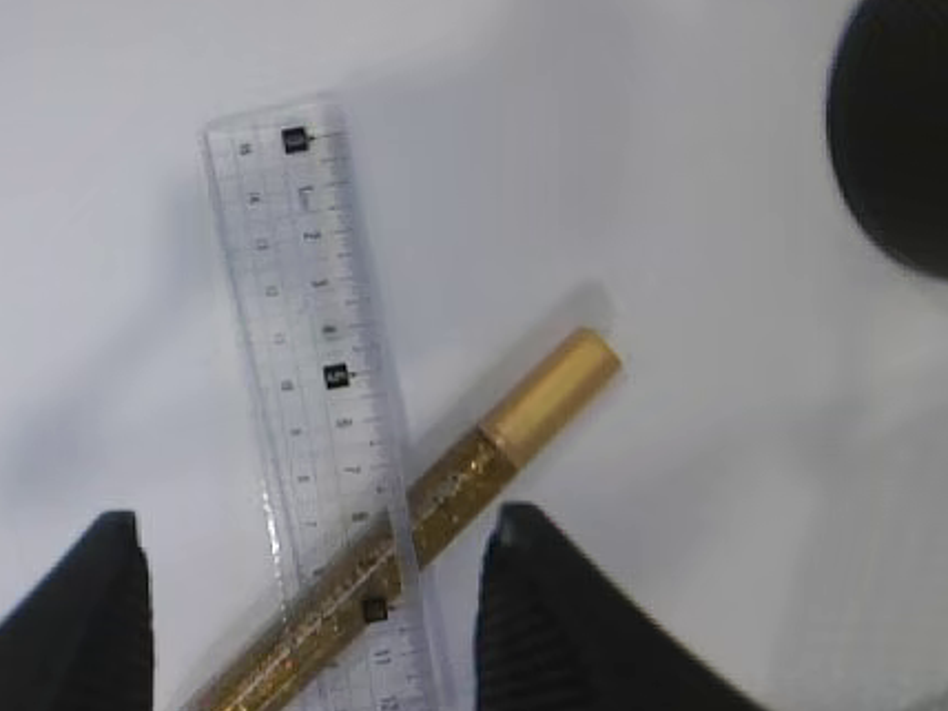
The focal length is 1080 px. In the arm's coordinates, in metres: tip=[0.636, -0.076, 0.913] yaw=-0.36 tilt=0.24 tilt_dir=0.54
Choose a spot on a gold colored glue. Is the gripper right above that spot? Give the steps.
Gold colored glue: at (539, 397)
Spot straight below the gripper: (221, 302)
Gap right in the picture ≈ 0.067 m
Gap up in the picture ≈ -0.021 m
Picture right, in the arm's axes = (cos(yaw), sin(yaw)) = (cos(-0.36), sin(-0.36)) = (0.936, -0.352)
Picture up, in the arm's axes = (-sin(yaw), cos(yaw)) = (0.352, 0.936)
Move = gap right * picture right + gap up * picture up = 0.067 * (0.936, -0.352) + (-0.021) * (0.352, 0.936) = (0.055, -0.043) m
Target = tip + move = (0.636, -0.076) + (0.055, -0.043) = (0.691, -0.119) m
Distance to move = sqrt(0.055^2 + (-0.043)^2) = 0.070 m
Lined up (within 0.02 m)? 0.070 >= 0.02, so no
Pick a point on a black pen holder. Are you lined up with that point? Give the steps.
Black pen holder: at (935, 107)
Spot straight below the gripper: (221, 302)
Gap right in the picture ≈ 0.135 m
Gap up in the picture ≈ 0.041 m
Picture right, in the arm's axes = (cos(yaw), sin(yaw)) = (cos(-0.36), sin(-0.36)) = (0.936, -0.352)
Picture up, in the arm's axes = (-sin(yaw), cos(yaw)) = (0.352, 0.936)
Move = gap right * picture right + gap up * picture up = 0.135 * (0.936, -0.352) + 0.041 * (0.352, 0.936) = (0.141, -0.009) m
Target = tip + move = (0.636, -0.076) + (0.141, -0.009) = (0.777, -0.085) m
Distance to move = sqrt(0.141^2 + (-0.009)^2) = 0.141 m
Lined up (within 0.02 m)? 0.141 >= 0.02, so no
